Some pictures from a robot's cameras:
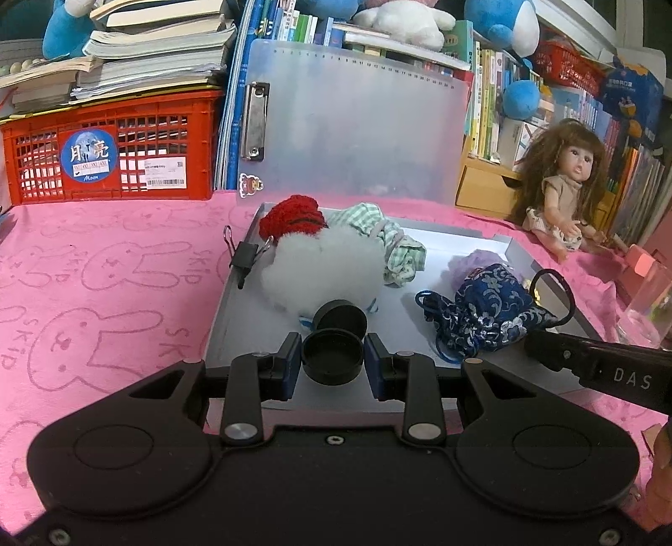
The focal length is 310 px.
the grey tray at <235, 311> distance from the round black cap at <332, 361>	8.3 centimeters
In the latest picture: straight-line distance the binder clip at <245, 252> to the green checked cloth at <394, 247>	11.8 centimeters
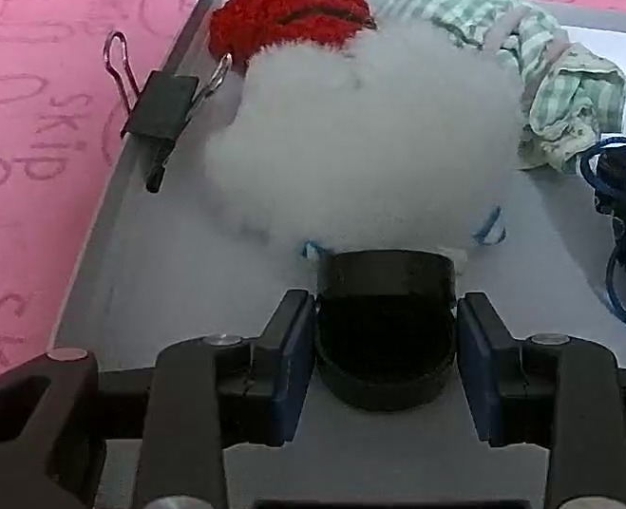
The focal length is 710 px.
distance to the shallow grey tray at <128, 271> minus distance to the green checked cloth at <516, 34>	-4.7 centimeters
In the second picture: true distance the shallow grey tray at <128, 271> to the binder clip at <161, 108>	5.0 centimeters
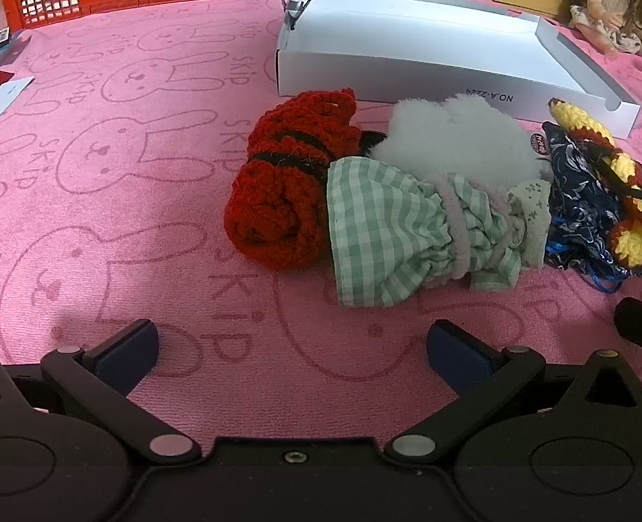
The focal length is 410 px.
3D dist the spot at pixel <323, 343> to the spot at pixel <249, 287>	3.9 centimeters
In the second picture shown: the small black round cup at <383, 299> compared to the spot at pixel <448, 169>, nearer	The small black round cup at <383, 299>
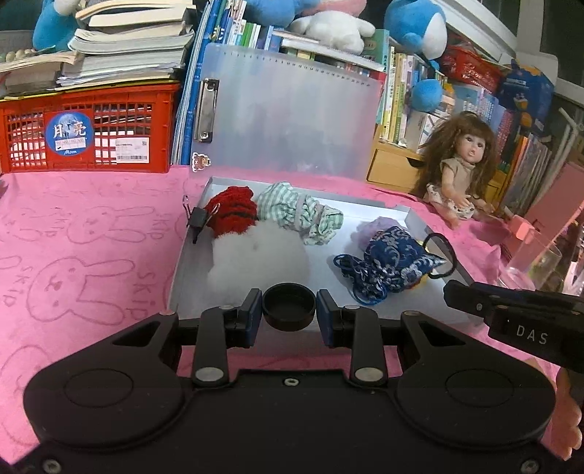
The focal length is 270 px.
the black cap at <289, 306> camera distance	15.2 centimeters
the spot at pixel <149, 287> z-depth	20.5 centimeters
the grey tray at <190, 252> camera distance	23.1 centimeters
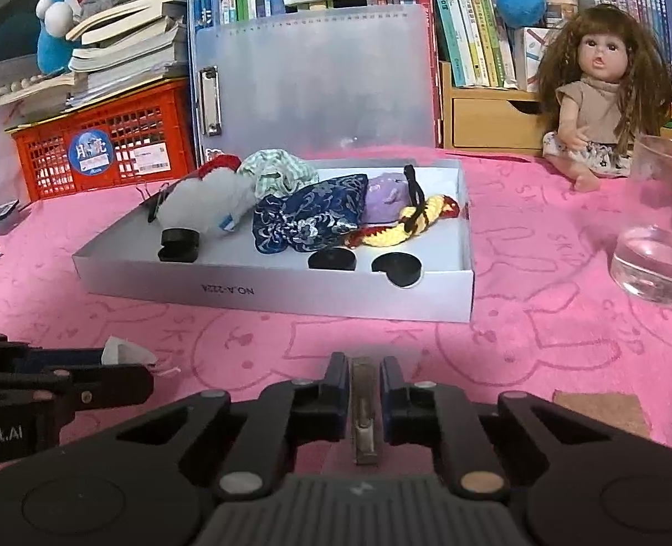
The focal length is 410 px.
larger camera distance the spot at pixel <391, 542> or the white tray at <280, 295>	The white tray at <280, 295>
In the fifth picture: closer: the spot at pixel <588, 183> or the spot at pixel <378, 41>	The spot at pixel <588, 183>
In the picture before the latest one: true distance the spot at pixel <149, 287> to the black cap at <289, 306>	13.0 centimeters
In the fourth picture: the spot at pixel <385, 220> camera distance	33.7 centimeters
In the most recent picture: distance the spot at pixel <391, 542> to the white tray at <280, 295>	20.9 centimeters
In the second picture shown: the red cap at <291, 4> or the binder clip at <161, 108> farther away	The red cap
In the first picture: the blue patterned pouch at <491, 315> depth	20.2 centimeters
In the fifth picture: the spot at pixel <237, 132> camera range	54.1 centimeters
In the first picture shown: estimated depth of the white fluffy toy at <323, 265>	21.7 centimeters
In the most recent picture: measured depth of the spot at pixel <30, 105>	54.4 centimeters
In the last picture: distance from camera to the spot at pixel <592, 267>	25.5 centimeters
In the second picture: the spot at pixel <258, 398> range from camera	9.9 centimeters
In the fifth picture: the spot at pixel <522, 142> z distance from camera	52.1 centimeters
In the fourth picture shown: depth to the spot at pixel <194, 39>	32.7 centimeters
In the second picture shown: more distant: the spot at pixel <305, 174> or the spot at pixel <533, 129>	The spot at pixel <533, 129>
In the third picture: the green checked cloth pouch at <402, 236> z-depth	13.3 centimeters
